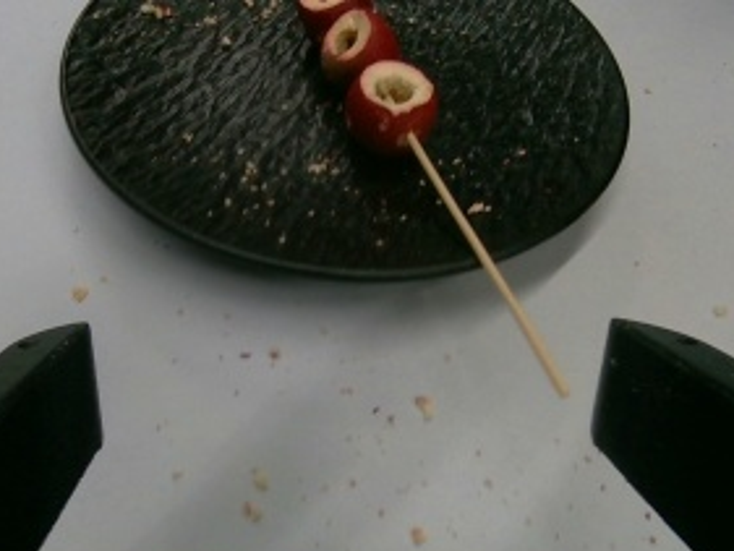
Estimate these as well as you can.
Ignore everything else; how wide is the red hollowed fruit at <393, 95>? Use metres. Digits only.
Answer: 0.031
What's the z-distance of the red hollowed fruit at <393, 95> from the camera? Use metres. Digits only.
Answer: 0.196
I need to know which of the thin wooden skewer at <523, 319> and the dark textured plate at <205, 108> is farther from the camera.
Answer: dark textured plate
